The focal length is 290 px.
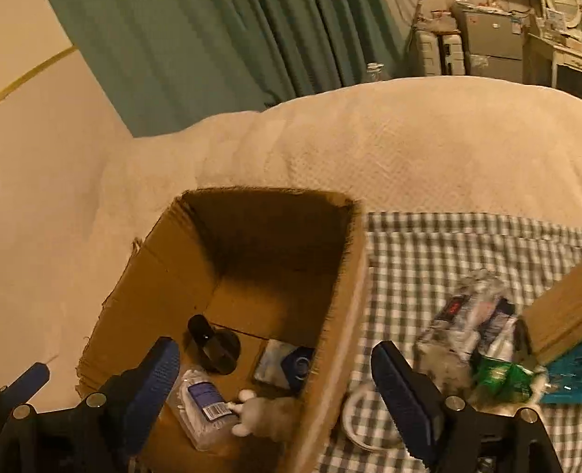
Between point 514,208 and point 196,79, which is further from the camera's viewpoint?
point 196,79

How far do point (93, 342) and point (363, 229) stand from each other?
28.3 cm

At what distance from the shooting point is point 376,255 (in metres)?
0.37

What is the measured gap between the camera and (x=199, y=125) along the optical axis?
74.3 centimetres

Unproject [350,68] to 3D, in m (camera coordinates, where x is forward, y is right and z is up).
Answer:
(1.931, 0.467, 1.298)

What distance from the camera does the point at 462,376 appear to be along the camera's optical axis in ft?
0.73

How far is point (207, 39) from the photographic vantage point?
1.26 meters

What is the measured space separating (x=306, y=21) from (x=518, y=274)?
2185 millimetres

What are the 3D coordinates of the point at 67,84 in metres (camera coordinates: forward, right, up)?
(0.606, -0.676, 0.499)

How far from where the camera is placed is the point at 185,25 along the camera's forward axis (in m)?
1.10

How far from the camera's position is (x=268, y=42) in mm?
1860

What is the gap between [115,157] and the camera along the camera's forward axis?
800 millimetres

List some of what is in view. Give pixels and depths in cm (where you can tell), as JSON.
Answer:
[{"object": "checked cloth", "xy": [426, 249], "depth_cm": 35.1}, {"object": "small brown carton", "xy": [567, 319]}]

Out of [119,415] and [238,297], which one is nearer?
[119,415]

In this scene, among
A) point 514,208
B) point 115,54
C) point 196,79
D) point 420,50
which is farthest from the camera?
point 420,50

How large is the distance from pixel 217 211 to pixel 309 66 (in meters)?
2.15

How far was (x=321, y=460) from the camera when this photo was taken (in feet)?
0.74
